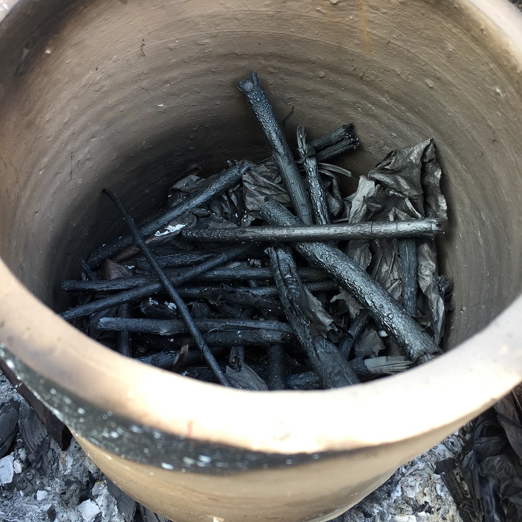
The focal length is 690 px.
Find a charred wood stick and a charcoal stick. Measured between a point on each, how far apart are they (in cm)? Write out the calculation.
Charred wood stick: pixel (188, 275), depth ~ 40.3 cm
Charcoal stick: pixel (359, 287), depth ~ 36.8 cm
Offset in the image plane ~ 9.4 cm
Depth offset = 40.3 - 36.8 = 3.5 cm
Distance = sqrt(offset in the image plane**2 + depth offset**2) = sqrt(9.4**2 + 3.5**2) = 10.0 cm
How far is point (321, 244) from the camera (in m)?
0.388
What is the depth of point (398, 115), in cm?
38.5
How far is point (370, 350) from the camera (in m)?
0.382
